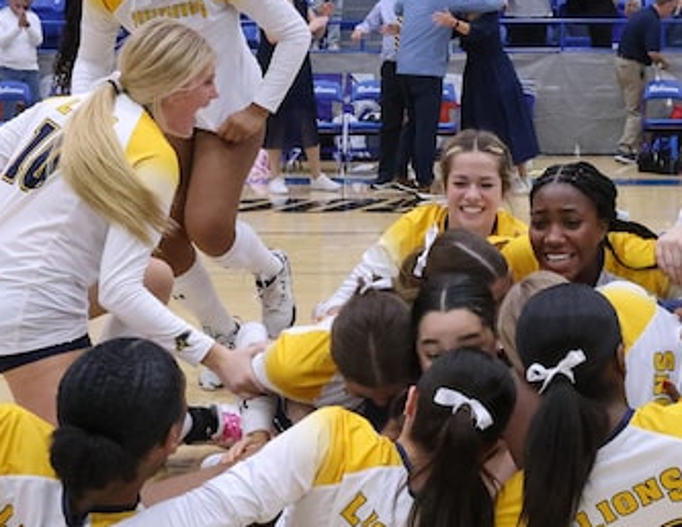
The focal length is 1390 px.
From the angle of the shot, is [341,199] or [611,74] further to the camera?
[611,74]

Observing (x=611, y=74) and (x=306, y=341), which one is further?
(x=611, y=74)

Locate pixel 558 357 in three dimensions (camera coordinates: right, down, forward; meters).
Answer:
(0.37, 0.16, 2.32)

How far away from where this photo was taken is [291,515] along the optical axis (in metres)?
2.62

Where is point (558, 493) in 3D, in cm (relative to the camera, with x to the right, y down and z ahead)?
(37, 39, 232)

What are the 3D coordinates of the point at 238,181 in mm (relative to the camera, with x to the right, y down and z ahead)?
(-330, -268, 4650)

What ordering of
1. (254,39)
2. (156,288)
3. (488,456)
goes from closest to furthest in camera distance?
1. (488,456)
2. (156,288)
3. (254,39)

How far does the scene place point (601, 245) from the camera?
3.55 m

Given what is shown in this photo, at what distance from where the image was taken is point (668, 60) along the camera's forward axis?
12.8 metres

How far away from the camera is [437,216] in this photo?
385 cm

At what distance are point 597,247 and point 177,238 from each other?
1579 millimetres

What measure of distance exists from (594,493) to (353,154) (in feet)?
35.1

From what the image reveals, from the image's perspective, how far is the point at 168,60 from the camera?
3425mm

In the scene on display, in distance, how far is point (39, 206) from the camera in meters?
3.36

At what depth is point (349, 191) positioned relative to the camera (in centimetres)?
1088

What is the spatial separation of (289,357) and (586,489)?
1130mm

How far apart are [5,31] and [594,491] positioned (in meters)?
12.0

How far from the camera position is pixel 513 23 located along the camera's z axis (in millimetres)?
13417

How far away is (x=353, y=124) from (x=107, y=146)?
9.34 metres

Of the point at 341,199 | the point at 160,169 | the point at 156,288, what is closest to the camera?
the point at 160,169

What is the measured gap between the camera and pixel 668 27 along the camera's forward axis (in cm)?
1327

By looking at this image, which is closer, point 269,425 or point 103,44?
point 269,425

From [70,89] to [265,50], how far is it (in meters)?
7.04
